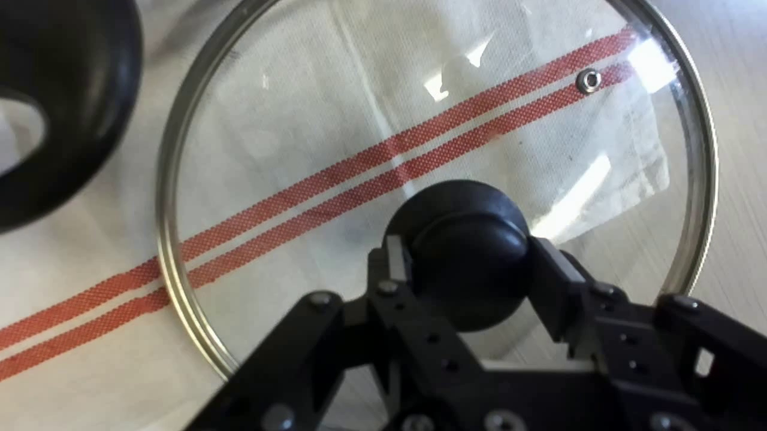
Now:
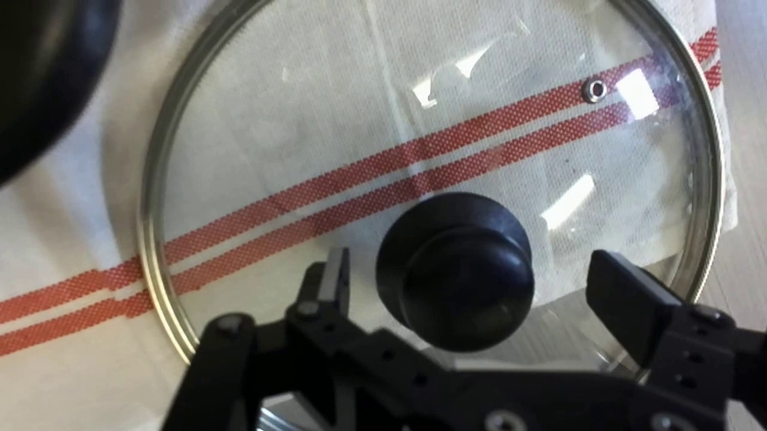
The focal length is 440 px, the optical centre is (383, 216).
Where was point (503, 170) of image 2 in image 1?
[468, 156]
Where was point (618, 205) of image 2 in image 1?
[567, 179]
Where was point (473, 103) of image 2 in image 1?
[440, 102]
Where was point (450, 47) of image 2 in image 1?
[417, 55]
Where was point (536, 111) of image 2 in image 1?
[491, 104]
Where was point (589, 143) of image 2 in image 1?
[538, 128]
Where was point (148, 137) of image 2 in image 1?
[161, 151]
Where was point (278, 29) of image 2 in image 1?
[270, 50]
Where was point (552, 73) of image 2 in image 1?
[502, 73]
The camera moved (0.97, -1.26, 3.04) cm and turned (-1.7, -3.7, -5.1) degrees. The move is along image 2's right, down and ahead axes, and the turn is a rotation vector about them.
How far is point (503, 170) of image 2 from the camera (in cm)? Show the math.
Same point in image 1: (468, 156)
Lens distortion: small
Corrected for the turn = (468, 156) rotated by (1.7, 3.7, 5.1) degrees = (504, 151)
Disparity in y = 151 - 170 = -19 px
Pixels from centre = 151 - 216 = -65 px
Depth = (focal length * move down - pixels from centre * move ahead) / disparity = (440 * (-1.26) - (-65) * 3.04) / (-19) = (-554.4 - (-197.6)) / (-19) = -356.8 / (-19) = 18.8 cm
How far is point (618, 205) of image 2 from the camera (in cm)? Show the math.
Same point in image 1: (567, 179)
Lens distortion: small
Corrected for the turn = (567, 179) rotated by (1.7, 3.7, 5.1) degrees = (605, 183)
Disparity in y = 183 - 205 = -22 px
Pixels from centre = 183 - 216 = -33 px
Depth = (focal length * move down - pixels from centre * move ahead) / disparity = (440 * (-1.26) - (-33) * 3.04) / (-22) = (-554.4 - (-100.32)) / (-22) = -454.08 / (-22) = 20.6 cm
